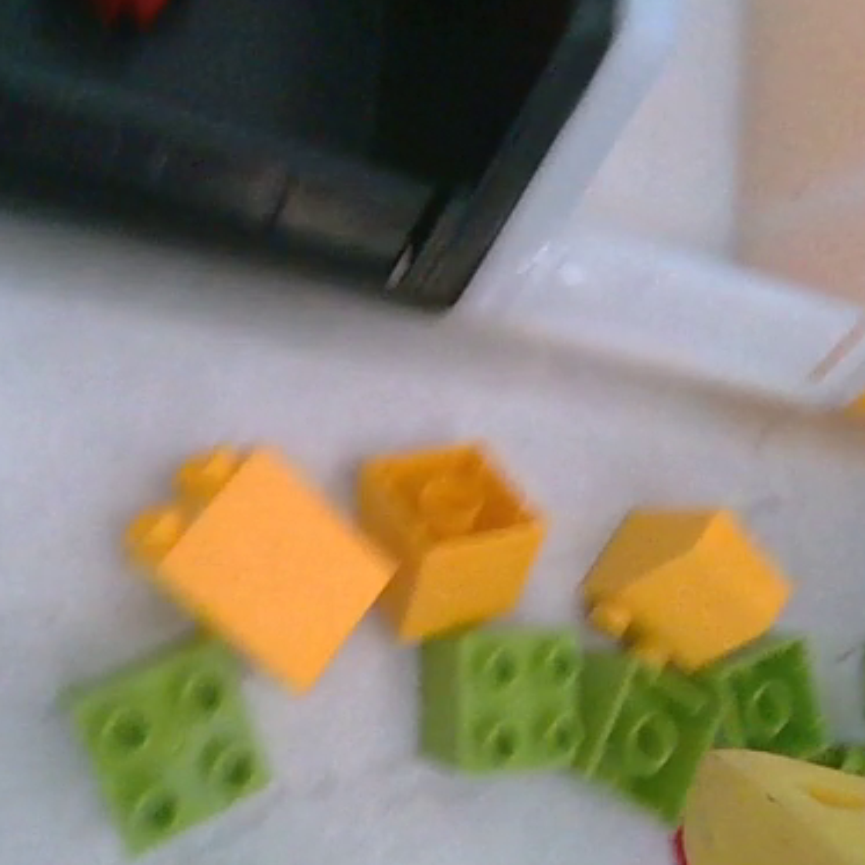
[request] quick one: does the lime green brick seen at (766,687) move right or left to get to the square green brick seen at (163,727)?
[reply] left
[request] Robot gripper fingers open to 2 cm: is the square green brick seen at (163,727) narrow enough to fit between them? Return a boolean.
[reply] false
